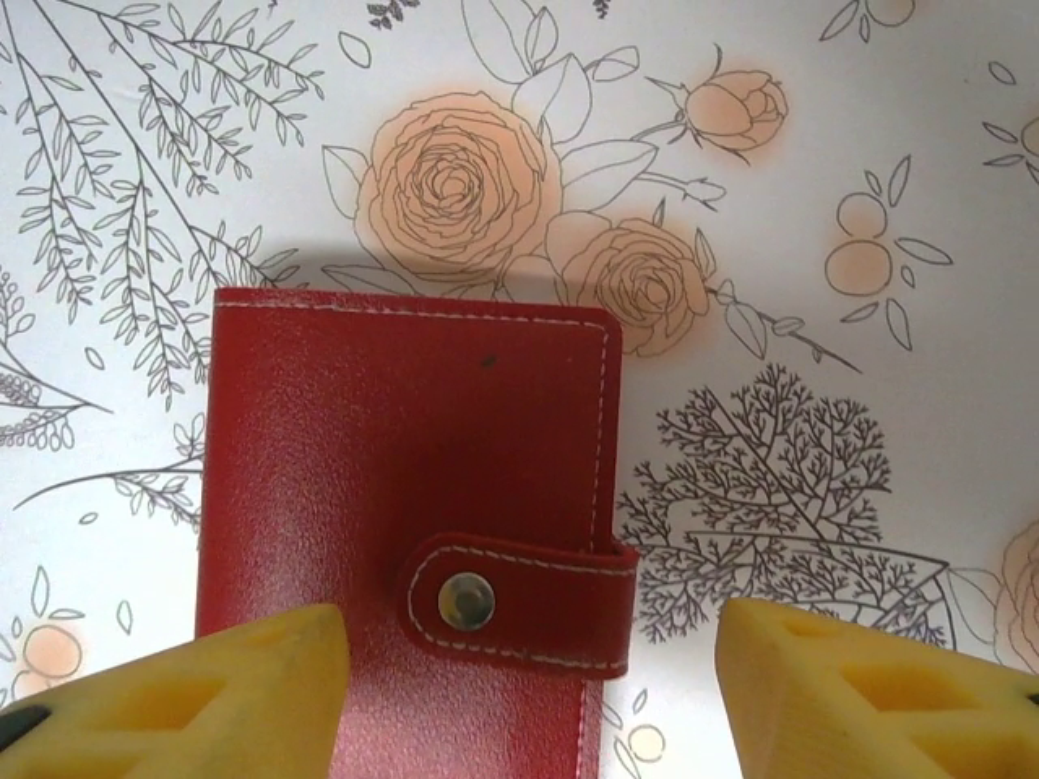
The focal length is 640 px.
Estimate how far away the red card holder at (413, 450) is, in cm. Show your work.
True size ~ 7.9 cm
Edges: (201, 527), (634, 551)
Apparent size = sqrt((634 - 201)**2 + (551 - 527)**2) = 434 px
Distance from the camera = focal length * true size / apparent size = 640 * 7.9 / 434 = 11.6 cm
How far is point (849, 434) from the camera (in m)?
0.122
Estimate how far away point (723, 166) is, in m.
0.124
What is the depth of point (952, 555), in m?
0.121
